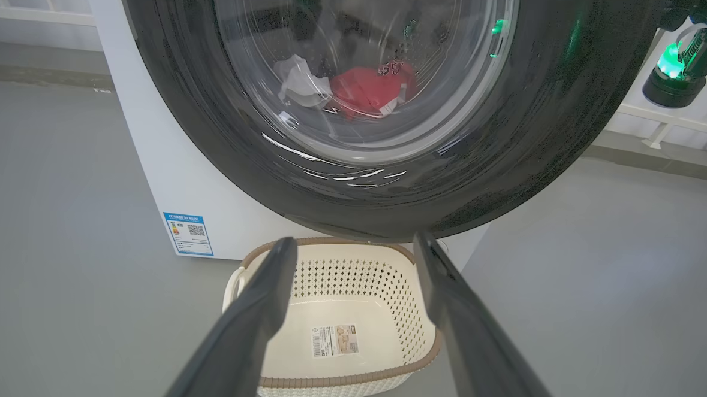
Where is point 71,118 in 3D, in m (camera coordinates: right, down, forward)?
(-0.829, -0.236, 0.840)

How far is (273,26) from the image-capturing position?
1.231 feet

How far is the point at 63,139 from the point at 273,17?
80.4cm

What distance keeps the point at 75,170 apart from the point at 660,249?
5.078 ft

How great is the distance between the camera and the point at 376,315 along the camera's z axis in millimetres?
518

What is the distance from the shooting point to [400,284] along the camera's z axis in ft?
1.613

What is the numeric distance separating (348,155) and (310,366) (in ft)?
1.041

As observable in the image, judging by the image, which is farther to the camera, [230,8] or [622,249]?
[622,249]

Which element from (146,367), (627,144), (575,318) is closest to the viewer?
(146,367)

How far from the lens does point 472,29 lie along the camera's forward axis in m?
0.330

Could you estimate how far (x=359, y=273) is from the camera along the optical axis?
518mm

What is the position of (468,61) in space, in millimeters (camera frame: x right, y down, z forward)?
(140, -167, 345)

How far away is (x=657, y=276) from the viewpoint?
68.3 centimetres

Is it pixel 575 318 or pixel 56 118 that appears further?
pixel 56 118

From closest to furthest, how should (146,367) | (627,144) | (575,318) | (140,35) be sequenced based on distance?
(140,35)
(146,367)
(575,318)
(627,144)

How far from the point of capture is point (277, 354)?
45.3 cm

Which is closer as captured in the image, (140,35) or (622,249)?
(140,35)

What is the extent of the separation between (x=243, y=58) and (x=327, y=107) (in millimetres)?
138

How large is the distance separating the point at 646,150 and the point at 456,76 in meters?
1.389

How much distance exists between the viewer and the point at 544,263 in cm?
67.3

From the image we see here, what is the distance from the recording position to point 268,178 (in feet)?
1.278

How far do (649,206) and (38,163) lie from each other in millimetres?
1797

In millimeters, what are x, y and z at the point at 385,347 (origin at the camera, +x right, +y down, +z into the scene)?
(52, 240, 475)
